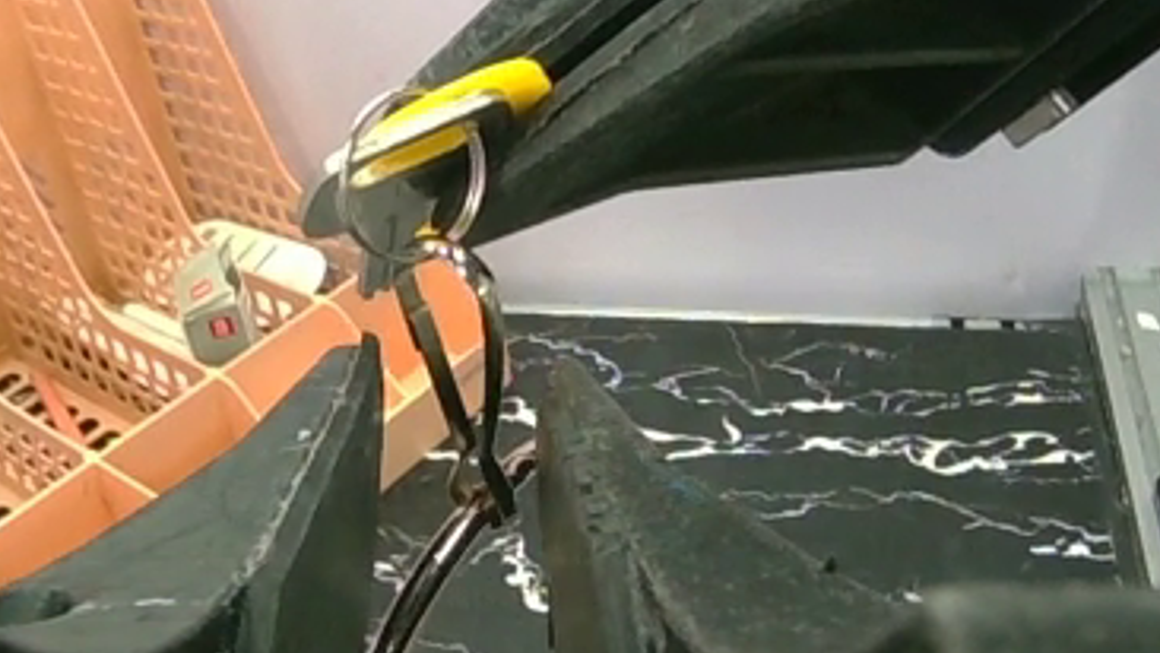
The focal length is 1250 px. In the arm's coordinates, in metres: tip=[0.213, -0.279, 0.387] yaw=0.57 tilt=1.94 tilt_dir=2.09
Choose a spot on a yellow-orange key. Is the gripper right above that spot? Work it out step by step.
Yellow-orange key: pixel (464, 112)
Where the gripper would land: (452, 388)
Error right in the image ≈ 0.006 m
Error up in the image ≈ 0.001 m
Image right, in the arm's axes = (cos(yaw), sin(yaw)) = (cos(0.57), sin(0.57)) = (0.842, 0.540)
Image up, in the arm's axes = (-sin(yaw), cos(yaw)) = (-0.540, 0.842)
Move = error right × image right + error up × image up = 0.006 × (0.842, 0.540) + 0.001 × (-0.540, 0.842) = (0.005, 0.004) m
Target = tip + move = (0.213, -0.279) + (0.005, 0.004) = (0.218, -0.275) m
Distance to move = √(0.005² + 0.004²) = 0.006 m
Lined up (within 0.02 m)? 0.006 < 0.02, so yes
